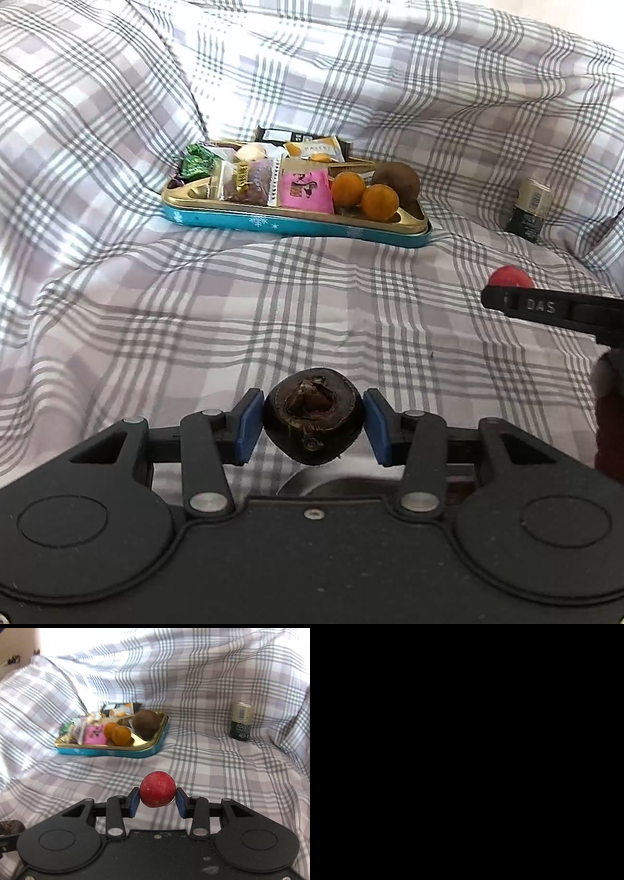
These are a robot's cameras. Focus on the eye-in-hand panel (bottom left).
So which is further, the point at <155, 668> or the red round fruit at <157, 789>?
The point at <155, 668>.

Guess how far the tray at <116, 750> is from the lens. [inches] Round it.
Around 11 in.

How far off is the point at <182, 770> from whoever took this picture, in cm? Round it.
Around 26 cm.

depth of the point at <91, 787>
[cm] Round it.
Around 23 cm.

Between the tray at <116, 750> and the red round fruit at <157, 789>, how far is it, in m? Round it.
Around 0.18 m.

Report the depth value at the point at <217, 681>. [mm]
Around 319 mm.

